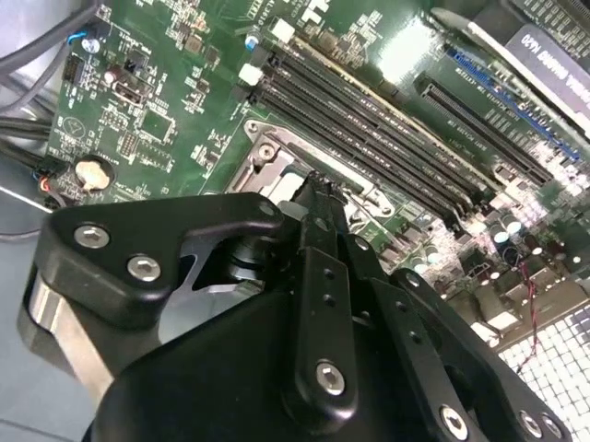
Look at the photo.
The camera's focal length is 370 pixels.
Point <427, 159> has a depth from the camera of one hundred ninety-nine millimetres.
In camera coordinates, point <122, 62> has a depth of one hundred eighty-two millimetres.
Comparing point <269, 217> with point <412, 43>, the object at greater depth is point <412, 43>.
